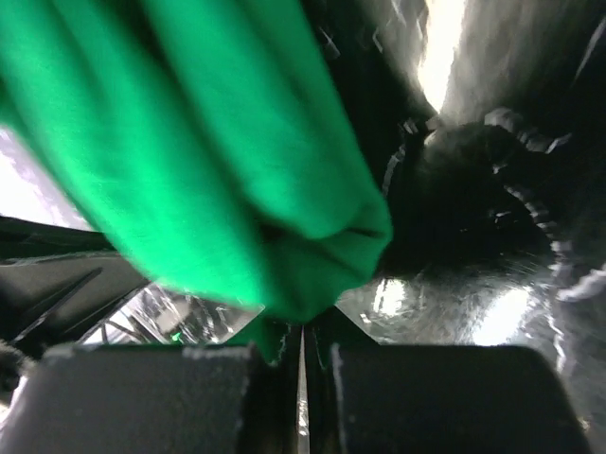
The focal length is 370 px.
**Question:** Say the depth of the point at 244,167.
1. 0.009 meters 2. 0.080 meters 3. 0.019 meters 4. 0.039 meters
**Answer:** 2.

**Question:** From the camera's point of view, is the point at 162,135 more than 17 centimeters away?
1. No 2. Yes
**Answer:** 1.

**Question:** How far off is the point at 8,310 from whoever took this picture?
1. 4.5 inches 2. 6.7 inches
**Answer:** 2.

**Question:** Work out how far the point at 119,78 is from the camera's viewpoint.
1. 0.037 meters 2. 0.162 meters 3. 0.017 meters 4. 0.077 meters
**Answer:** 4.

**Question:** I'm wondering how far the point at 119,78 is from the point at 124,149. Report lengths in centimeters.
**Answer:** 1.5 centimeters

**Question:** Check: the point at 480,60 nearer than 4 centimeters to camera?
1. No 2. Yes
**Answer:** 1.

